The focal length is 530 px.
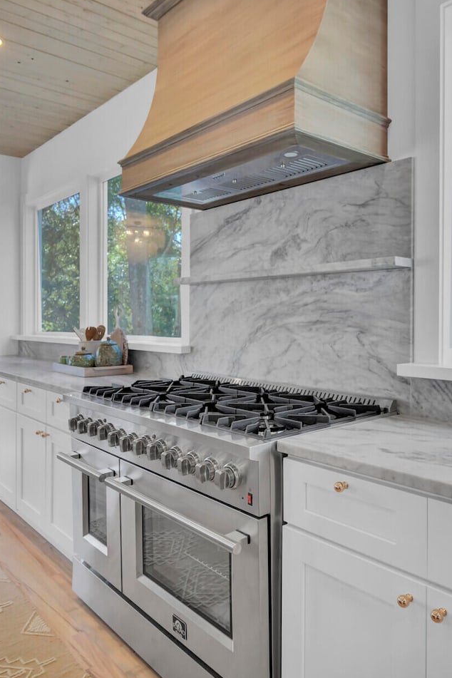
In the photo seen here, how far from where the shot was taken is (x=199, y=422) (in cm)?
168

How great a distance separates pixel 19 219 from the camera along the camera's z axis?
15.4 ft

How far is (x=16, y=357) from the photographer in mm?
4533

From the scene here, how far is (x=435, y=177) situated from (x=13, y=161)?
4.04 metres

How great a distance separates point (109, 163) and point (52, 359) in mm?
1610

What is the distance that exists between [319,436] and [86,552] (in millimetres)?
1331

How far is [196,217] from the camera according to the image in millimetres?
2676

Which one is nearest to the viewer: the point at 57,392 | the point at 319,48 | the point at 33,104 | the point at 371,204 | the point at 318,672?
the point at 318,672

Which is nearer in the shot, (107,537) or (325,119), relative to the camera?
(325,119)

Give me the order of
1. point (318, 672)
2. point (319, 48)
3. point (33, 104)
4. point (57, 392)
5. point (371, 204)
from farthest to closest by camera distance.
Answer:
point (33, 104) > point (57, 392) > point (371, 204) > point (319, 48) > point (318, 672)

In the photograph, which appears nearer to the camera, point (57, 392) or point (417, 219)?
point (417, 219)

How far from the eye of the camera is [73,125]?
3.87m

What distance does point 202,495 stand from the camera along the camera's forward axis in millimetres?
1606

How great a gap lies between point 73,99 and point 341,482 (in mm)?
3136

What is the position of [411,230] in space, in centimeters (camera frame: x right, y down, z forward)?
(61, -36, 175)

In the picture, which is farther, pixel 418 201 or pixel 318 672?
pixel 418 201

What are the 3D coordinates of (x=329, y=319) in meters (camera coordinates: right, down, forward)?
(0.40, -0.07, 2.03)

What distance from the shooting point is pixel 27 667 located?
1918mm

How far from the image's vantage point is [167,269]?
10.2 ft

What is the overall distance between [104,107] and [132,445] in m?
2.54

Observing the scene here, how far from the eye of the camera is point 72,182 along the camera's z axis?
3867 mm

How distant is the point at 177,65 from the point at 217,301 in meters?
1.03

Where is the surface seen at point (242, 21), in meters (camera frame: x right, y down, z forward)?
(0.05, -1.07, 1.79)
